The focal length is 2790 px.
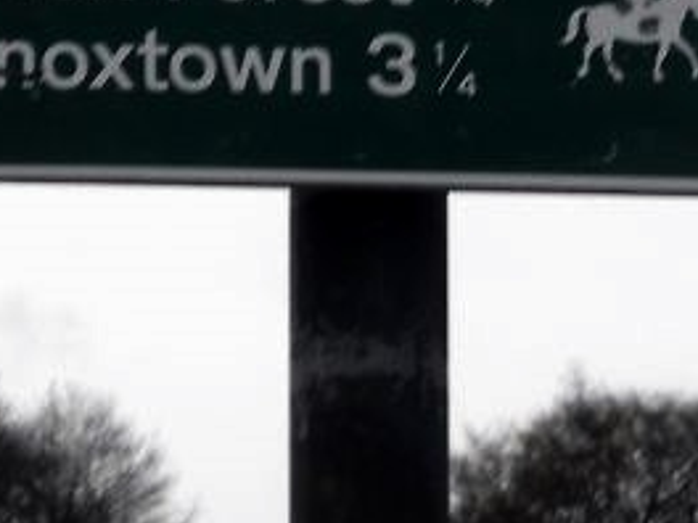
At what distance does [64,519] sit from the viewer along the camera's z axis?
179 feet

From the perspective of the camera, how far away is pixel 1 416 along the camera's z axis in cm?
5755

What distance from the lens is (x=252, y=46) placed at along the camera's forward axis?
3076mm

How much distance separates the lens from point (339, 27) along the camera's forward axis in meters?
3.08

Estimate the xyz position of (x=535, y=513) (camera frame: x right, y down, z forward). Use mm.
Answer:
(3568, 4832, 53365)

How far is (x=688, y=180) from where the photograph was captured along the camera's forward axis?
307cm

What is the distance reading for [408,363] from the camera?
308 centimetres

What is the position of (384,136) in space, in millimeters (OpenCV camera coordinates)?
(39, -138, 3060)

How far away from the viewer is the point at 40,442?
57373 millimetres

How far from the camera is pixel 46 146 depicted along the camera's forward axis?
3.07 meters

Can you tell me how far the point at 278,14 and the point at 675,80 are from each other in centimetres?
45

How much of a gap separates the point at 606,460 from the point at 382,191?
174 feet

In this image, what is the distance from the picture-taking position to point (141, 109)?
3066 mm

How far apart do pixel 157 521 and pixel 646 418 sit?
401 inches

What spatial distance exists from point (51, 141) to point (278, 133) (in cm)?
25

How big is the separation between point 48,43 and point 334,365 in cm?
47

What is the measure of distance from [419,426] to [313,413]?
0.12m

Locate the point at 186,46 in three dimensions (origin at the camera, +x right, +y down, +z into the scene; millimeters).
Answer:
(-179, -237, 3074)
